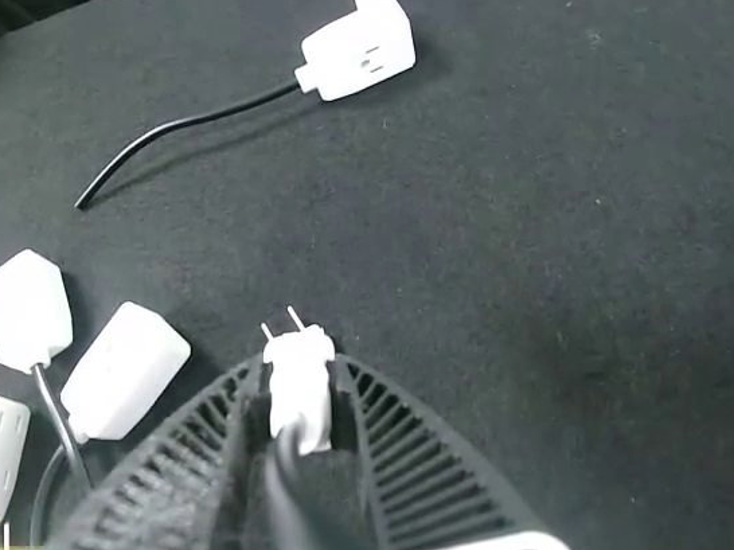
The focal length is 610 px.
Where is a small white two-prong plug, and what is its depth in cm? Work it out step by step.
Location: (299, 373)
Opposite edges: (269, 382), (330, 377)
Apparent span = sqrt((330 - 269)^2 + (382 - 377)^2) = 61 px
True span: about 1.2 cm
Distance = focal length * true span / apparent span = 610 * 1.2 / 61 = 12.0 cm
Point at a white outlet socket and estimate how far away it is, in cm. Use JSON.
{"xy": [356, 53], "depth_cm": 27.6}
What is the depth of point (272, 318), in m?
0.250
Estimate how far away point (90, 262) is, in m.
0.290
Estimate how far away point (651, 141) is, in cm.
23.7
